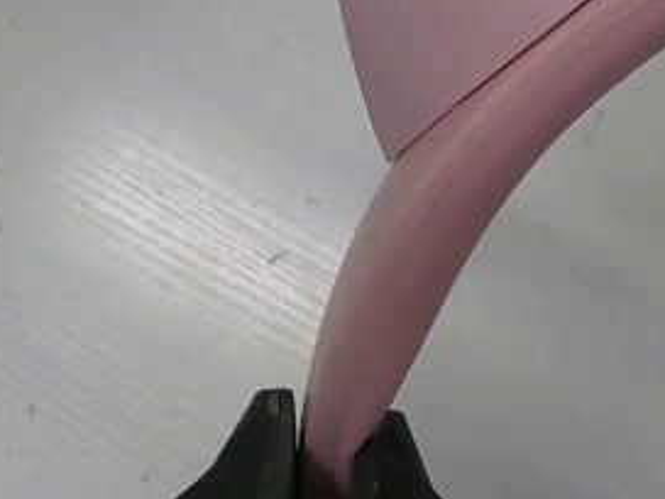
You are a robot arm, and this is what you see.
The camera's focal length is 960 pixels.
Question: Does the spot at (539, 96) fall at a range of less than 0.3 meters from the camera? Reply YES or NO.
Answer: YES

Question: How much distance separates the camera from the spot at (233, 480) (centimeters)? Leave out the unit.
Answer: 10.1

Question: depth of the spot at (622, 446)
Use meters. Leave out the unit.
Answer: 0.356

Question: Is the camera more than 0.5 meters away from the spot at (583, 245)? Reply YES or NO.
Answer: NO

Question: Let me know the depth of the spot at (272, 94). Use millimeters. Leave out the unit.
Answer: 381

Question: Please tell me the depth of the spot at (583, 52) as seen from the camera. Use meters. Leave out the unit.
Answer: 0.111

